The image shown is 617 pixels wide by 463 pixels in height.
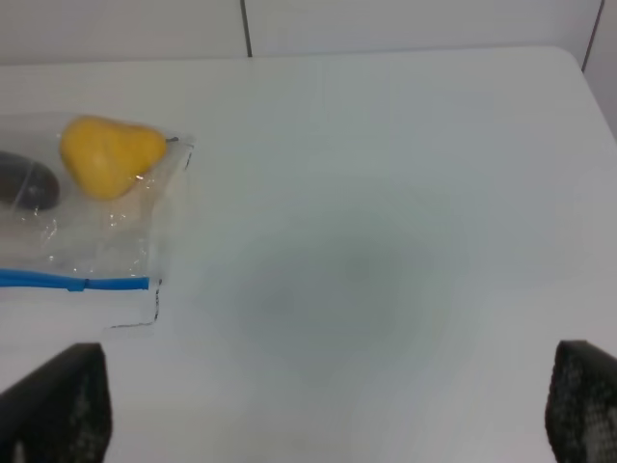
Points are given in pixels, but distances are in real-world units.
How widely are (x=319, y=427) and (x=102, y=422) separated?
0.284 m

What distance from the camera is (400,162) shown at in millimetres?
544

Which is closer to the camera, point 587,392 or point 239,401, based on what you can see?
point 587,392

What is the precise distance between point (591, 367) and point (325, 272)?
36.6 cm

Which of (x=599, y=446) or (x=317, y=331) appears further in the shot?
(x=317, y=331)

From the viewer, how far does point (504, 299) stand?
1.431 feet

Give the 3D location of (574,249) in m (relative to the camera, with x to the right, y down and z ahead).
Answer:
(0.210, 0.011, 0.461)

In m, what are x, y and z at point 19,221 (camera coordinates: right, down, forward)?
(-0.254, -0.012, 0.520)

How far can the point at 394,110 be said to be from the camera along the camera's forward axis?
59.6cm

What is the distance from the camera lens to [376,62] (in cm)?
65.4

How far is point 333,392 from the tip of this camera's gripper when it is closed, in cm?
29.0

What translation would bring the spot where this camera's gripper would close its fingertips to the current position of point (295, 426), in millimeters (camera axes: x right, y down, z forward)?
(-12, 96, 264)

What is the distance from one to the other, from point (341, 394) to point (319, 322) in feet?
0.195

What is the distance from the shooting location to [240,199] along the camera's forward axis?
20.87 inches

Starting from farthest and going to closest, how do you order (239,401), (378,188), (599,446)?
(378,188), (239,401), (599,446)

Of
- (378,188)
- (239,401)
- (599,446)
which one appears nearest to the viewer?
(599,446)

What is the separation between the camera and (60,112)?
64.2 cm

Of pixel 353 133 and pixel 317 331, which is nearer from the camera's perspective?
pixel 317 331

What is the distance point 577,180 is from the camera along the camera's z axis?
50.9 cm

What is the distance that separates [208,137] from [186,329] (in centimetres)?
22.7

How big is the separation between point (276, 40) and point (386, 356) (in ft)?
1.338

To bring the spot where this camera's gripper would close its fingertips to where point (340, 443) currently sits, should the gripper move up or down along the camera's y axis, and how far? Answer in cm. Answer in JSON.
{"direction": "down", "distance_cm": 10.3}

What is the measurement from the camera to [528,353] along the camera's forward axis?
0.405m

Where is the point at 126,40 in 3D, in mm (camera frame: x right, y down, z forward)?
(-208, -224, 678)

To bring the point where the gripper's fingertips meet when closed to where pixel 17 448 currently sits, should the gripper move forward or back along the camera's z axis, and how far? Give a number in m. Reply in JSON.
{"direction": "back", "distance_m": 0.033}

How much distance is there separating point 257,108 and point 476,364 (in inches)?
13.90

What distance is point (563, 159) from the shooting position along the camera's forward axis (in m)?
0.528
